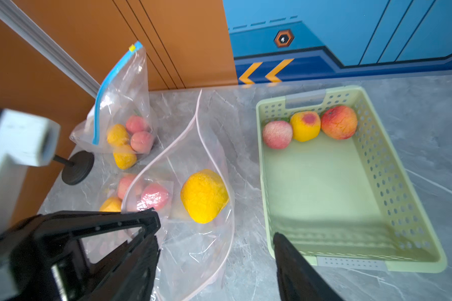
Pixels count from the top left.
If the image were rotated a full 360 degrees, which side would the green basket at (341, 201) be on, left or right?
[A] right
[B] left

[A]

Suppose the lens faces north horizontally: is the peach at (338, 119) more to the east or west of the image centre?
[A] west
[B] east

[B]

If the camera were level and pointing due south, would the peach be toward the east or west?
[A] west
[B] east

[A]

